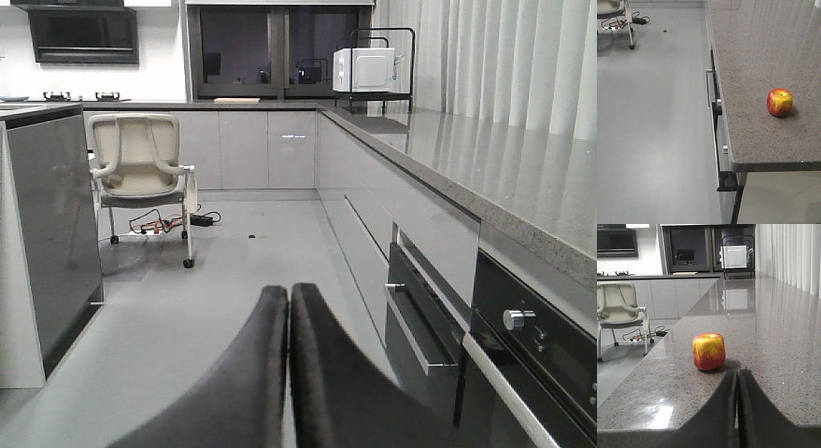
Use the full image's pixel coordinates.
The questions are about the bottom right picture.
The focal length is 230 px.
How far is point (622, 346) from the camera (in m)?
3.05
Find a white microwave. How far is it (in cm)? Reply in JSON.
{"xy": [734, 256], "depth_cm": 274.9}
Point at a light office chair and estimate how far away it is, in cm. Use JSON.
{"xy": [617, 303], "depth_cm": 251.1}
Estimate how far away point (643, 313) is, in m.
2.72
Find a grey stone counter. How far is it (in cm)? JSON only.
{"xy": [809, 364], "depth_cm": 46.6}
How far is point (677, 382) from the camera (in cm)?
41.5
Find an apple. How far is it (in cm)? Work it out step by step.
Pixel: (709, 351)
Endpoints: (707, 332), (710, 369)
Span in the image = √((710 - 707)² + (369 - 332)²) = 37 px
Actual span ≈ 7.5 cm
Distance = focal length × actual span / span in the image = 230 × 7.5 / 37 = 46.6 cm
